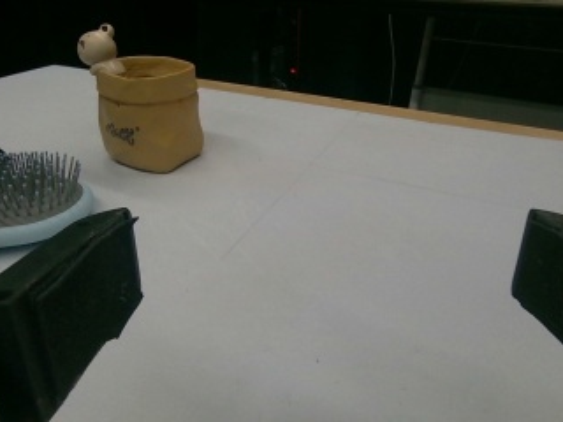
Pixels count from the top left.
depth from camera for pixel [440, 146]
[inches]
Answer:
around 14.5 in
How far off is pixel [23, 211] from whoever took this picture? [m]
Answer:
around 0.226 m
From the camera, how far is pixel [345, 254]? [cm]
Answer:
around 23.2 cm
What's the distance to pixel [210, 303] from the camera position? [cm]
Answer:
around 20.0 cm
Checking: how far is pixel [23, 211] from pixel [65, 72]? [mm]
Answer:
around 451 mm
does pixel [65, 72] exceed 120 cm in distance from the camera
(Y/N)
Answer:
N
